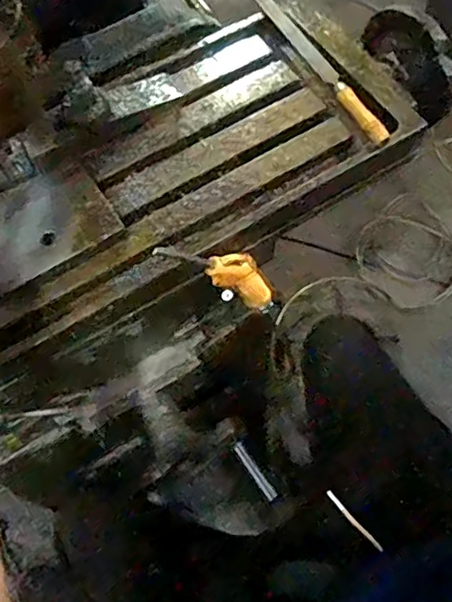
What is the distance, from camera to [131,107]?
55.0cm

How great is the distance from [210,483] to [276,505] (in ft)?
0.258

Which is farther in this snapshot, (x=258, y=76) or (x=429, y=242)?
(x=429, y=242)

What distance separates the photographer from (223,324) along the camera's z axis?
2.281 ft

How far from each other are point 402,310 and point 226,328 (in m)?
0.866

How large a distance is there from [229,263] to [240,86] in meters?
0.207

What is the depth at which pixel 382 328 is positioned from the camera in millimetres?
1396

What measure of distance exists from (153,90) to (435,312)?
1.126 meters

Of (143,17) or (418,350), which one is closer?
(143,17)

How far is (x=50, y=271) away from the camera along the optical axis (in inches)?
20.46

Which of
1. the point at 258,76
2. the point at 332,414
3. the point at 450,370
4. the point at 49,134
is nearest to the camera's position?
the point at 49,134

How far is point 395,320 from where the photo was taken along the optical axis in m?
1.425

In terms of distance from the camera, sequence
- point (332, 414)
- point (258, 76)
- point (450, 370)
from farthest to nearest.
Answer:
point (450, 370) > point (332, 414) > point (258, 76)

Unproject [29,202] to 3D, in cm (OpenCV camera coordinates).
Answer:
(-18.6, -9.3, 53.0)

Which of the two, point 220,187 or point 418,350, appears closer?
point 220,187

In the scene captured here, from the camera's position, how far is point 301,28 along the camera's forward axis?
0.646 meters

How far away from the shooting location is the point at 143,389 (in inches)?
26.03

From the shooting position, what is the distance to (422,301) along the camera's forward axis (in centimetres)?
147.6

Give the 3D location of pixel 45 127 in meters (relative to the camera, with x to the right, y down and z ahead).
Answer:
(-0.171, -0.164, 0.529)

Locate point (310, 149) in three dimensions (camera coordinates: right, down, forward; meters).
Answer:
(0.087, -0.157, 0.580)

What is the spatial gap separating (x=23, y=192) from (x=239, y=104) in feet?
0.810

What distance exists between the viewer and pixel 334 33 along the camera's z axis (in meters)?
0.647

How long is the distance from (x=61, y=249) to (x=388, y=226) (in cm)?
116.2
